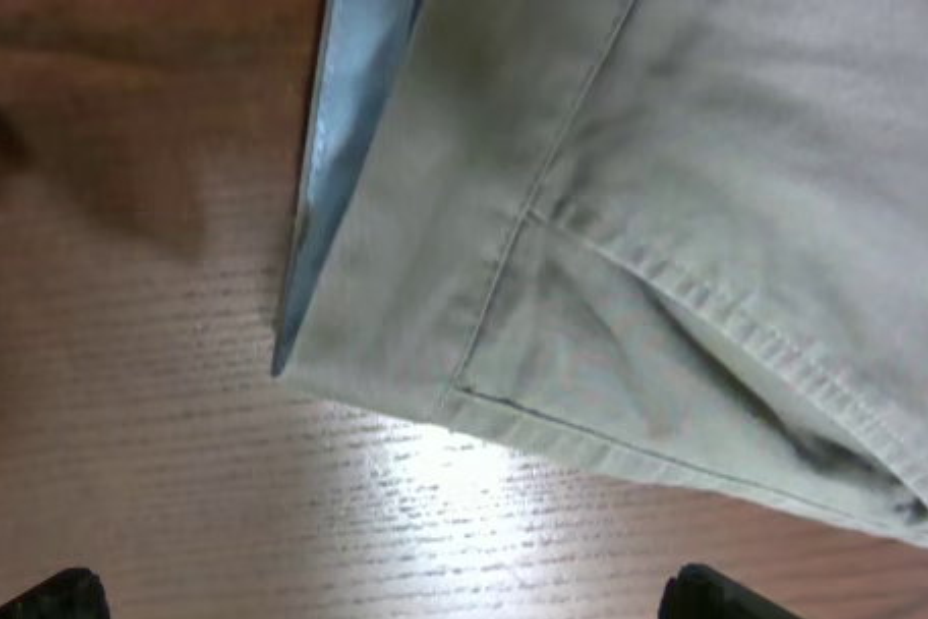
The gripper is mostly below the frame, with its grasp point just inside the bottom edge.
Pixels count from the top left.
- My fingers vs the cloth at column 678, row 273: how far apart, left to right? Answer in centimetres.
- Right 6.8cm.
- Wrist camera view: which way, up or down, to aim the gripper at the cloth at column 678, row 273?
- Up.
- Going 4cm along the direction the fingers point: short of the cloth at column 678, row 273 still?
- Yes.
